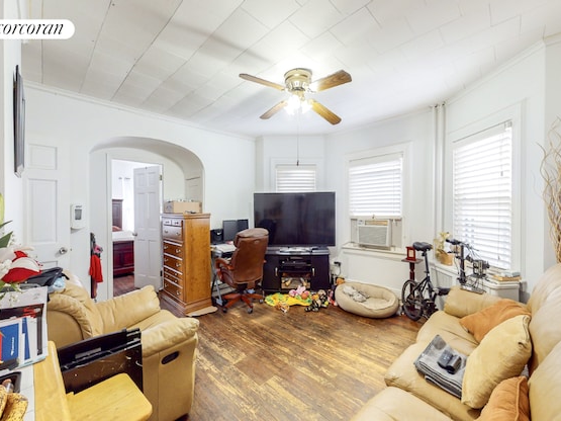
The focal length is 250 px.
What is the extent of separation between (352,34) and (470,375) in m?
2.23

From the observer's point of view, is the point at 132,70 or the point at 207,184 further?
the point at 207,184

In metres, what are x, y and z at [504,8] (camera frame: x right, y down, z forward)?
(1.45, -1.30, 1.55)

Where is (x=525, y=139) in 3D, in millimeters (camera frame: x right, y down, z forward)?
(2111, -612, 2058)

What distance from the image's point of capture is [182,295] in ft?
10.7

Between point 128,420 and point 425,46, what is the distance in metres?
2.88

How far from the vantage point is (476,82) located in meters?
2.47

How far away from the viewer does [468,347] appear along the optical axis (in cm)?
157

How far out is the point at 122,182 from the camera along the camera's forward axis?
6.11 meters

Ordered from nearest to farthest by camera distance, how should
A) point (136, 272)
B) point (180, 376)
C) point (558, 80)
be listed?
point (180, 376) → point (558, 80) → point (136, 272)

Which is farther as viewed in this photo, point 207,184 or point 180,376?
point 207,184

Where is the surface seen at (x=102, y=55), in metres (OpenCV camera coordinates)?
(-1.46, -1.28, 2.08)

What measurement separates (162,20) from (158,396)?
7.78ft

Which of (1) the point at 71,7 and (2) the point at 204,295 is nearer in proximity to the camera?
(1) the point at 71,7

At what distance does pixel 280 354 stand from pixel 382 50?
277 cm

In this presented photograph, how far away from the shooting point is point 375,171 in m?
3.71

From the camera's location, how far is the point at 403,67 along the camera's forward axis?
224cm

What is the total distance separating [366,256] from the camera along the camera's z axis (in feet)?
12.1

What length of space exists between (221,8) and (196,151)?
7.90ft

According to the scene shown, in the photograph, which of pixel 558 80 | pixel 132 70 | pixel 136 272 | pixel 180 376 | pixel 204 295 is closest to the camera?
pixel 180 376

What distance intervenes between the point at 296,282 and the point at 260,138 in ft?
8.36

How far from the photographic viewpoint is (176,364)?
151 centimetres

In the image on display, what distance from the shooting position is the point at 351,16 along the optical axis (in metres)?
1.63
